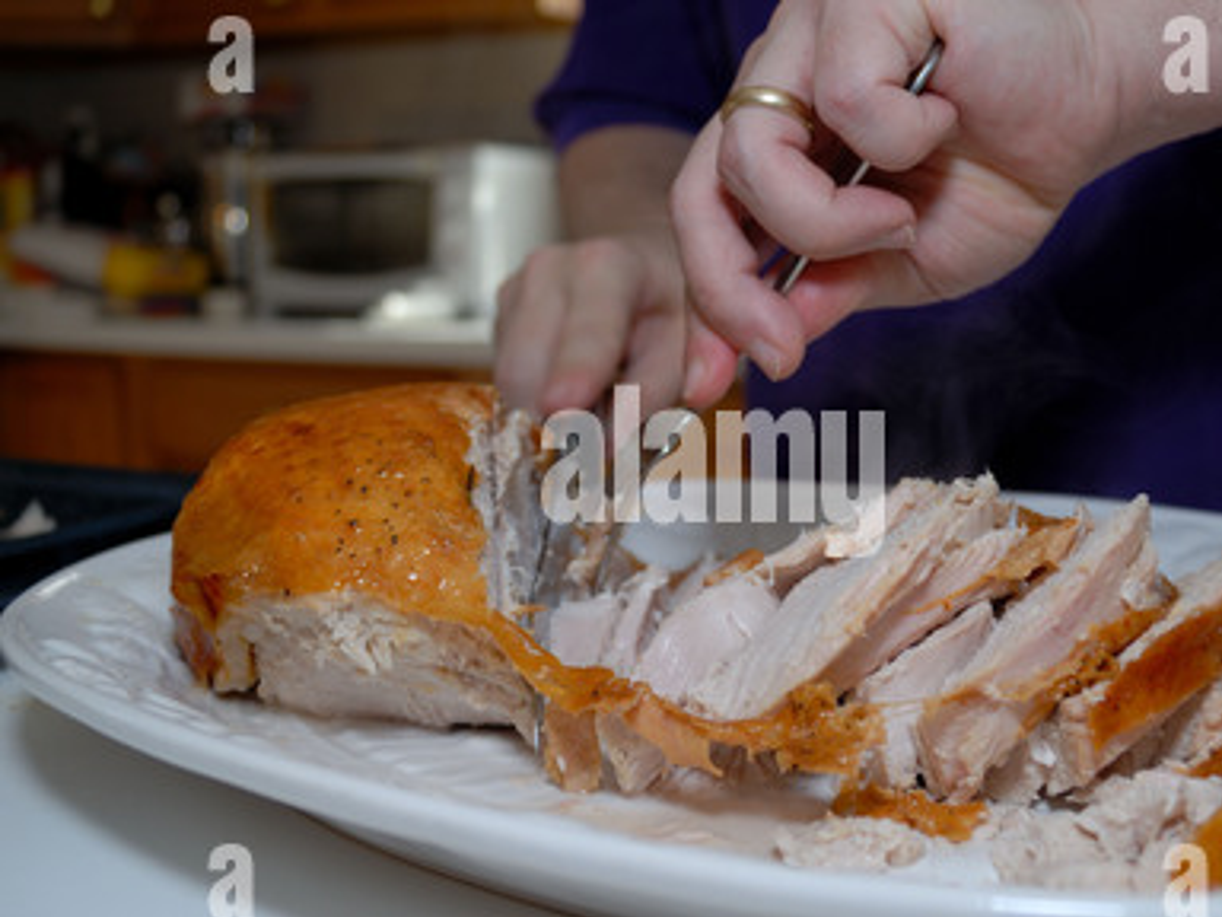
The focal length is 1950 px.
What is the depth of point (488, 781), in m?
0.970
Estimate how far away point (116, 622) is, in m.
1.041
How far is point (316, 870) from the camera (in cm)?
89.0
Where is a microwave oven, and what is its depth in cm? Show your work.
Pixel: (396, 230)
Opposite edges: (249, 246), (555, 208)
Span in pixels = sqrt((555 - 249)**2 + (246 - 208)**2) = 308 px
Real span ~ 44.0 cm
Distance = focal length * real span / span in pixels = 1950 * 44.0 / 308 = 278.6 cm
